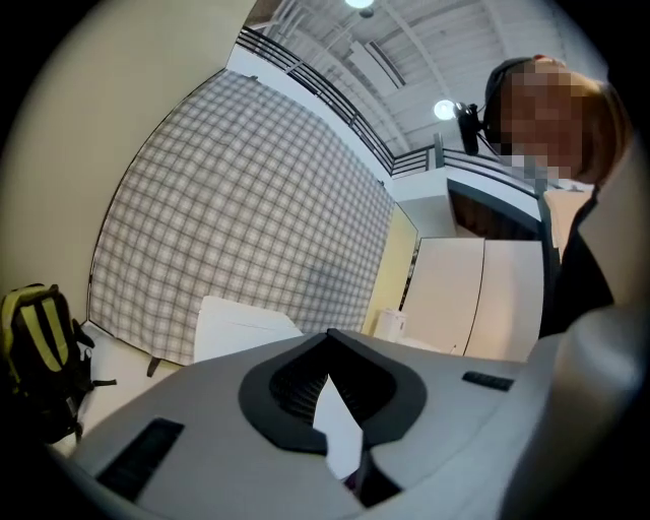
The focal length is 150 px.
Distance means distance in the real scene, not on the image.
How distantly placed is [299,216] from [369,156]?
2540mm

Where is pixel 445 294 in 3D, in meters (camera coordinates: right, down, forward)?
(1.516, 0.422, 1.609)

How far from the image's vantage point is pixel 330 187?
1.013 meters

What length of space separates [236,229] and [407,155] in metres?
3.714

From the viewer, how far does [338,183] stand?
1.054 metres

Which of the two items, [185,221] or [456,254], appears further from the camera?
[456,254]

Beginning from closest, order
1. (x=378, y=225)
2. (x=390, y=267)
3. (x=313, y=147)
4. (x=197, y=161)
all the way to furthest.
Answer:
1. (x=197, y=161)
2. (x=313, y=147)
3. (x=378, y=225)
4. (x=390, y=267)

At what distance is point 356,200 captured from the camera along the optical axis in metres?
1.194

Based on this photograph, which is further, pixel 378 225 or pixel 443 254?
pixel 443 254

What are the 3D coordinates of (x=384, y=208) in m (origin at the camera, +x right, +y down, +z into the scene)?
(0.613, -0.531, 1.464)

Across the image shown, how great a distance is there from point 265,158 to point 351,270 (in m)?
0.989

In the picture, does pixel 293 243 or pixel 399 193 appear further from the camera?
pixel 399 193

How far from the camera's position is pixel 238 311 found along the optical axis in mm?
563

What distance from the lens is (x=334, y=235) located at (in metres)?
1.075

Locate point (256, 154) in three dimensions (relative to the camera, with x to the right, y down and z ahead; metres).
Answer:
(-0.376, -0.586, 0.709)

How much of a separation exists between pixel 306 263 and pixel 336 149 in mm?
881

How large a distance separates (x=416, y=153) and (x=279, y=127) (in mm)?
3249

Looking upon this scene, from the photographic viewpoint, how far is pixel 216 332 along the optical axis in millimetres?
366

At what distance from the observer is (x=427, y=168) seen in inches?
92.25

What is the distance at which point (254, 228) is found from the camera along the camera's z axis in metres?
0.745

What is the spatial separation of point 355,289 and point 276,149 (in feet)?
3.891

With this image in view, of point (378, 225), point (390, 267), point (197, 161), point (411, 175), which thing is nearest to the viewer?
point (197, 161)

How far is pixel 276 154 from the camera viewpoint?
2.523 feet
